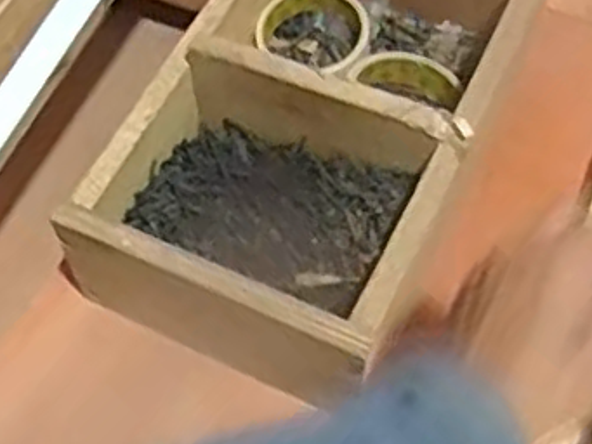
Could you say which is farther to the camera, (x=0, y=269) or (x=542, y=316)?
(x=0, y=269)

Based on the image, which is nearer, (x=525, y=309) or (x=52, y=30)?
(x=525, y=309)

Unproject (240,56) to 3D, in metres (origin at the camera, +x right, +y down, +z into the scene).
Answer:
(-0.038, -0.112, 0.669)

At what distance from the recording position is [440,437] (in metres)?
0.389

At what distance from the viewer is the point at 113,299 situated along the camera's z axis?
71.7 cm

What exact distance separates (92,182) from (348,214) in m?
0.171

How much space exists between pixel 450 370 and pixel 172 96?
1.138 feet

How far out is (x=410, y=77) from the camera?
75.6 centimetres

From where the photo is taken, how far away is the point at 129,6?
1.094 m

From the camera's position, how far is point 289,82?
662 millimetres

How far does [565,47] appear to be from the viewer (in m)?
0.829

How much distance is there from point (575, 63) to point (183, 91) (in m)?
0.334

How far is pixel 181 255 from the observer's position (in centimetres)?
60.2

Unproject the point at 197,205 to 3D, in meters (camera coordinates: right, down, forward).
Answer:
(-0.068, -0.011, 0.678)

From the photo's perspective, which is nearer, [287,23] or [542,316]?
[542,316]

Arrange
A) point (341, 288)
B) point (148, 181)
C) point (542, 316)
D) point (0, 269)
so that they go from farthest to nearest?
1. point (0, 269)
2. point (148, 181)
3. point (341, 288)
4. point (542, 316)

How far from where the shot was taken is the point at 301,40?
2.642ft

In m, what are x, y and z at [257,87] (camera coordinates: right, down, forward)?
(-0.026, -0.092, 0.679)

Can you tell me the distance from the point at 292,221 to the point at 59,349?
0.197 metres

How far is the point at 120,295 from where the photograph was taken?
2.351 ft

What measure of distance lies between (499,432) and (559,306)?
6.0 centimetres

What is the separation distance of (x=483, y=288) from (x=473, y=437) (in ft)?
0.222

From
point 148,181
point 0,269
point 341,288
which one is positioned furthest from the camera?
point 0,269
